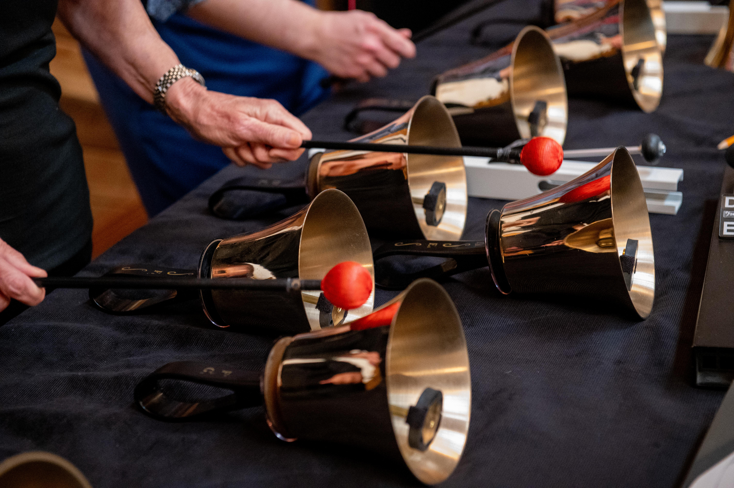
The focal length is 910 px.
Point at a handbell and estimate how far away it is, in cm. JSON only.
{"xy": [352, 384], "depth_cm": 57.5}
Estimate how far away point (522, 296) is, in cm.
75.8
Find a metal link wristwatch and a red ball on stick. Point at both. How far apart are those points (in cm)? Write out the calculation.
Metal link wristwatch: pixel (171, 81), depth ≈ 90.8 cm
Red ball on stick: pixel (347, 285), depth ≈ 59.8 cm
Offset across the image ≈ 26.2 cm
Depth offset = 90.8 − 59.8 = 31.0 cm
Total distance = √(offset across the image² + depth offset²) = √(26.2² + 31.0²) = 40.6 cm
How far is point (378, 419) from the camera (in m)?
0.569
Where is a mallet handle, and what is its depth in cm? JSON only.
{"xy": [177, 283], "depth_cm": 62.8}
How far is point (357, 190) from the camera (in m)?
0.836
